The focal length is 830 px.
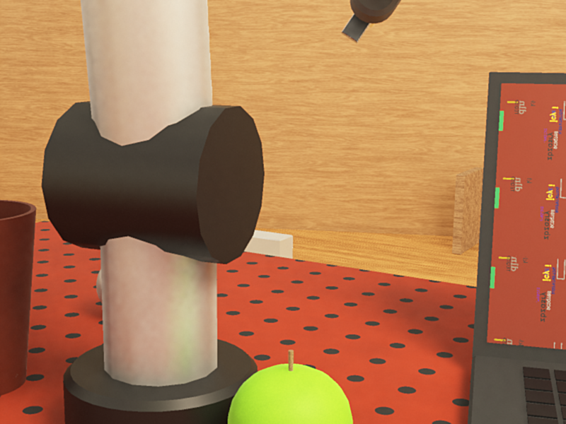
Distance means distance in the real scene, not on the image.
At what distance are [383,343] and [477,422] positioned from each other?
0.159m

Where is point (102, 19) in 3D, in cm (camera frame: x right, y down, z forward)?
(-8.7, -9.3, 39.9)

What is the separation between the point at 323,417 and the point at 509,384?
0.555ft

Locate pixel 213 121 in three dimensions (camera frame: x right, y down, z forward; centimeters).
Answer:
(-3.4, -4.4, 40.7)

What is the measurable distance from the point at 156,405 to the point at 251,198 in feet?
0.399

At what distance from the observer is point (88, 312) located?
670mm

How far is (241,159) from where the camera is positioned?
1.444ft

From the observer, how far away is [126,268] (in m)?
0.429

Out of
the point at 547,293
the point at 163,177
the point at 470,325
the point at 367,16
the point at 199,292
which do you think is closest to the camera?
the point at 163,177

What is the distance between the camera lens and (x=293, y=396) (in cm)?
38.7

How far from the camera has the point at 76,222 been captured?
43.0 cm

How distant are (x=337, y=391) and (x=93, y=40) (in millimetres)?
210

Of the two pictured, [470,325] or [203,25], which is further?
[470,325]

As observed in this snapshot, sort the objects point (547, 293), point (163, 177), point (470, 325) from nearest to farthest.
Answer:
point (163, 177), point (547, 293), point (470, 325)

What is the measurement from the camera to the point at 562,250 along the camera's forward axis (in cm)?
55.2

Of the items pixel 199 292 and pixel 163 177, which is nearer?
pixel 163 177

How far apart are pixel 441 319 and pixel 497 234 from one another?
124 millimetres

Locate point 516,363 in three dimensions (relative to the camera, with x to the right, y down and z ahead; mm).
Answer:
(152, 99, 538)

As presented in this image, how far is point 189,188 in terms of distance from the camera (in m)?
0.397

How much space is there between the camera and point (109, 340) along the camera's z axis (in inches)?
17.63

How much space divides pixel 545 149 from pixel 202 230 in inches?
10.96

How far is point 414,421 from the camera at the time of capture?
18.87 inches
